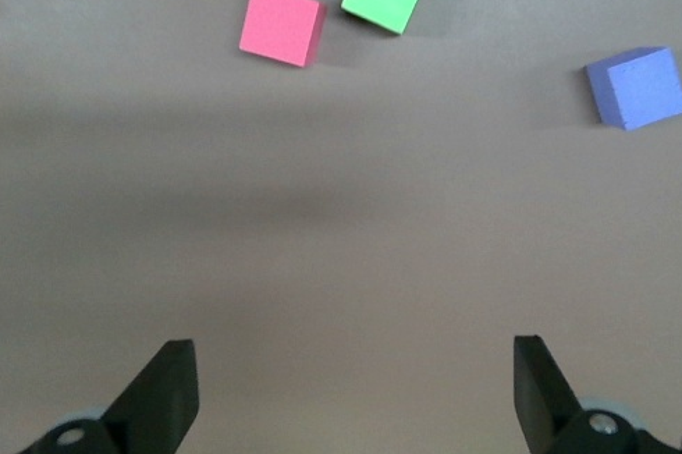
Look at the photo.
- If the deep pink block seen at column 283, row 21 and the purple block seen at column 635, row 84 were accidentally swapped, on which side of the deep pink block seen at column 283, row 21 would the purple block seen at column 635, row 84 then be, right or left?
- left
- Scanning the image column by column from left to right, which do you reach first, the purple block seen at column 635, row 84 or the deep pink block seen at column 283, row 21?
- the deep pink block
